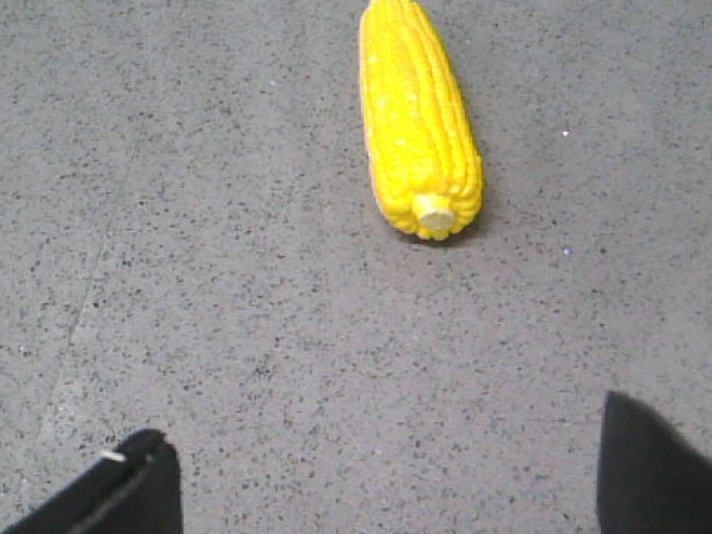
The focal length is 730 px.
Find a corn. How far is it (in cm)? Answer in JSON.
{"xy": [419, 142], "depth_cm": 32.1}
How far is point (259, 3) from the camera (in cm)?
45.4
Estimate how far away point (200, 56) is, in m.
0.42
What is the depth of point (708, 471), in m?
0.09
